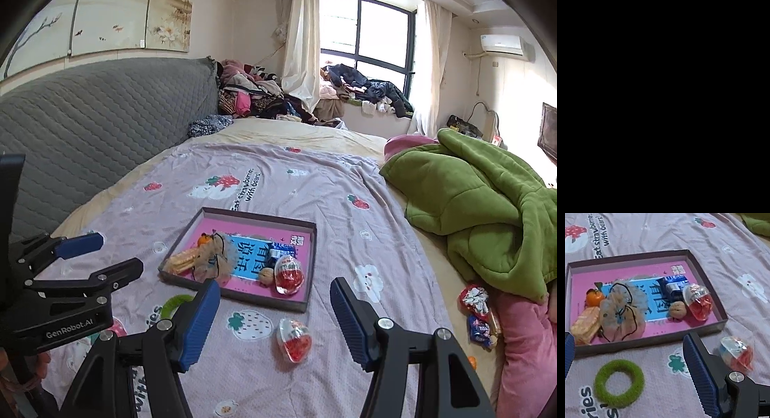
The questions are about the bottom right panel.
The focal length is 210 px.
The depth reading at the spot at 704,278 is 454 millimeters.
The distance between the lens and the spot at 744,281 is 490 millimeters.
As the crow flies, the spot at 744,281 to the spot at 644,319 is 283 millimeters.
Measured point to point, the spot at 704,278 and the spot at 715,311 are 86 millimeters apart.
